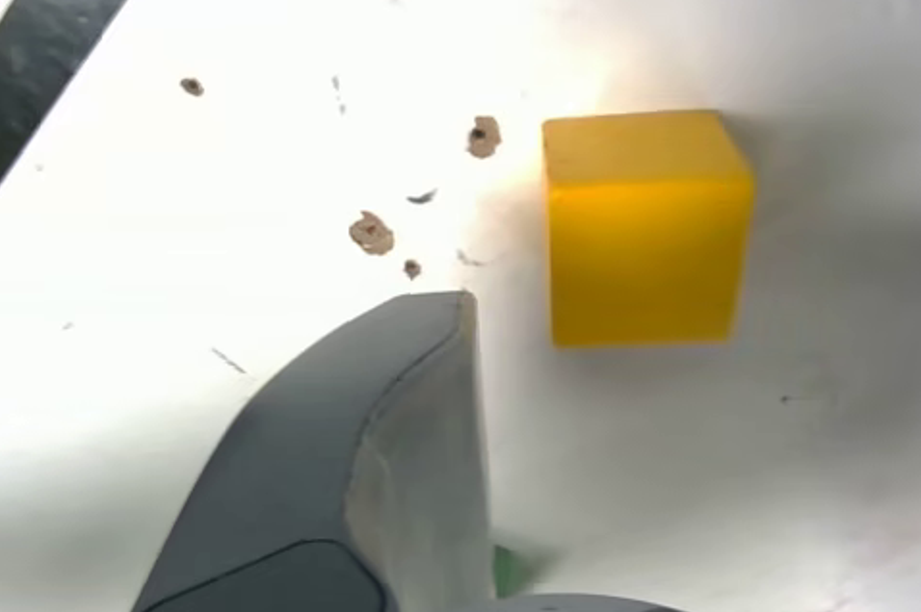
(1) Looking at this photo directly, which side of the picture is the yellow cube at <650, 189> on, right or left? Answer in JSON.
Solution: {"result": "right"}
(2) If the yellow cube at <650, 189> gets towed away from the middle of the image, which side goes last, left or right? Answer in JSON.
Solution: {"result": "left"}
